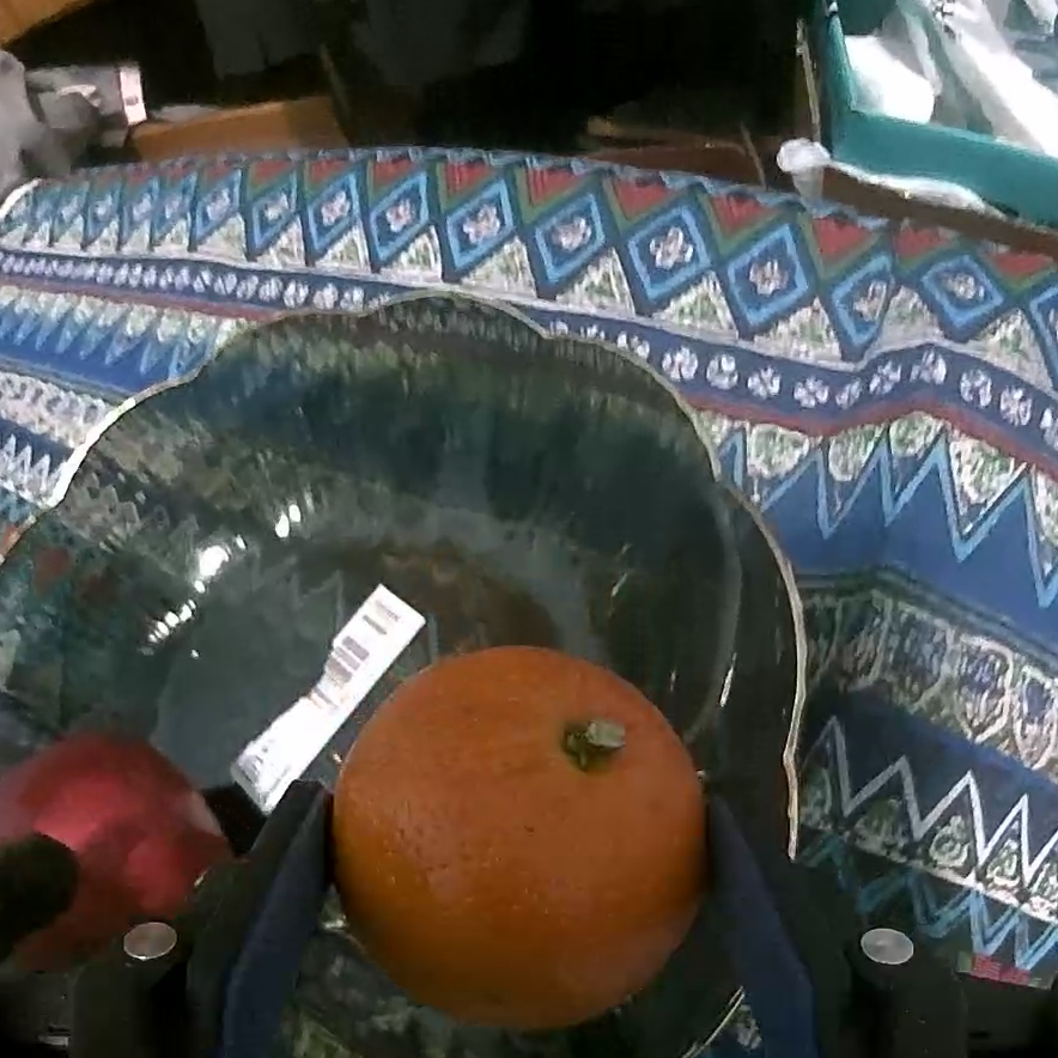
* **the orange at (520, 832) width across:** 0.055 m
* **depth of the teal crate at (1051, 194):** 0.248 m
* **distant one of the orange at (520, 832), the red apple at (140, 832):** the red apple
